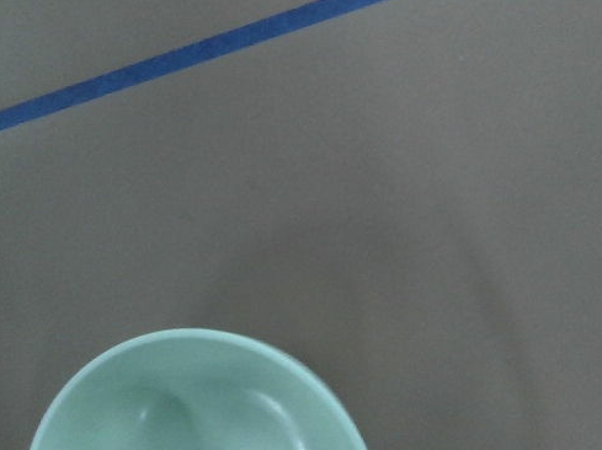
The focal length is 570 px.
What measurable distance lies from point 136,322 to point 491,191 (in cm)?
17.2

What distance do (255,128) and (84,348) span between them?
134 mm

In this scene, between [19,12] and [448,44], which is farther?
[19,12]

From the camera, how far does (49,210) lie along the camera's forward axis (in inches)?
10.92

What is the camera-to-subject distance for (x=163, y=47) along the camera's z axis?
0.268 m

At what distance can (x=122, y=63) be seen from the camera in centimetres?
27.2

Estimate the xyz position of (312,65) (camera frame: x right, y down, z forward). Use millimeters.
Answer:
(5, -72, 256)

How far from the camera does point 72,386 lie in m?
0.211

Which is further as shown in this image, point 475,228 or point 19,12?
point 19,12

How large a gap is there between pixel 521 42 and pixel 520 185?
0.197ft

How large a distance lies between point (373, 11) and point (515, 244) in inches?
4.64

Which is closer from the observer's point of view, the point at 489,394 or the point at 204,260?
the point at 489,394

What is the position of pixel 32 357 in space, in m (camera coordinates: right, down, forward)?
(-0.132, 0.065, 0.278)

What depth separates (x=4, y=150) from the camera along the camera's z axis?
28.2 centimetres

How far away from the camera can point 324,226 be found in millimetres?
254

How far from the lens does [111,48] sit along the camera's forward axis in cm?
27.3

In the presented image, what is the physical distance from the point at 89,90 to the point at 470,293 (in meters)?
0.201

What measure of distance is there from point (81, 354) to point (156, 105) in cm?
12.5

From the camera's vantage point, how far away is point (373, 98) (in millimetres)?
251

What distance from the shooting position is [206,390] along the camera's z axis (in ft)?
0.811

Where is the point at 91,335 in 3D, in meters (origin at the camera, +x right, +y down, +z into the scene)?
(-0.101, 0.053, 0.272)
